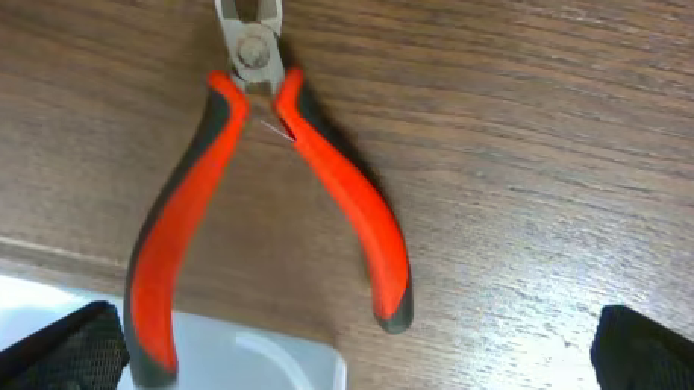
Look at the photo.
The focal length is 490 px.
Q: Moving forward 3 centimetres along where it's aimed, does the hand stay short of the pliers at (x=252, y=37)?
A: yep
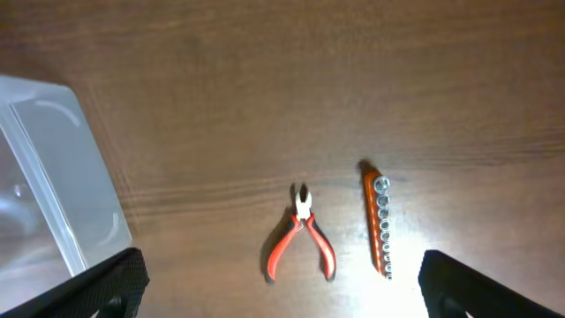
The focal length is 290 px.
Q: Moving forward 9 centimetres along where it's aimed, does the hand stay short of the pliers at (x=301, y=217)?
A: yep
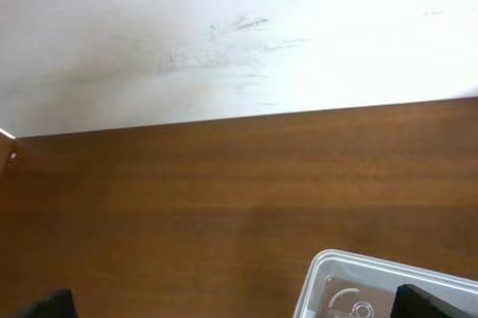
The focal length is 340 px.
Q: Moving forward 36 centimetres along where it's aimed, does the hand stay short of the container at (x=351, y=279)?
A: nope
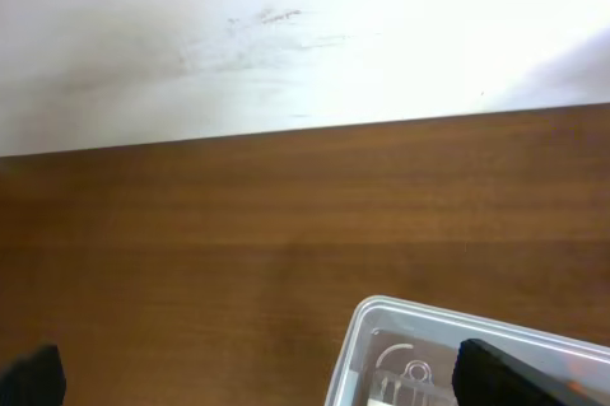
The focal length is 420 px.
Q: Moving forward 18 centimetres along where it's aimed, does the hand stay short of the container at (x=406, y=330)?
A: yep
